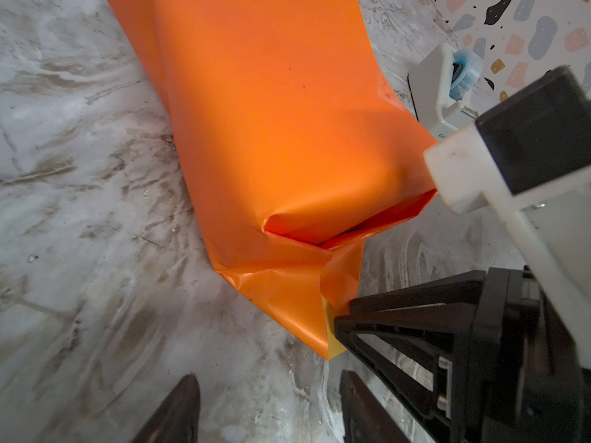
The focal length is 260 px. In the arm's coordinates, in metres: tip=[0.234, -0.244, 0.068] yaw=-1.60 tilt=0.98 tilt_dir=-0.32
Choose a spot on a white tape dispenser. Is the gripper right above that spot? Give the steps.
White tape dispenser: pixel (438, 91)
Spot straight below the gripper: (231, 382)
Gap right in the picture ≈ 0.221 m
Gap up in the picture ≈ 0.287 m
Picture right, in the arm's axes = (cos(yaw), sin(yaw)) = (cos(-1.60), sin(-1.60)) = (-0.029, -1.000)
Picture up, in the arm's axes = (-sin(yaw), cos(yaw)) = (1.000, -0.029)
Move = gap right × picture right + gap up × picture up = 0.221 × (-0.029, -1.000) + 0.287 × (1.000, -0.029) = (0.281, -0.229) m
New position = tip + move = (0.234, -0.244) + (0.281, -0.229) = (0.515, -0.473) m
Length of the move = √(0.281² + (-0.229)²) = 0.362 m
Lined up (within 0.02 m)? 0.362 ≥ 0.02, so no
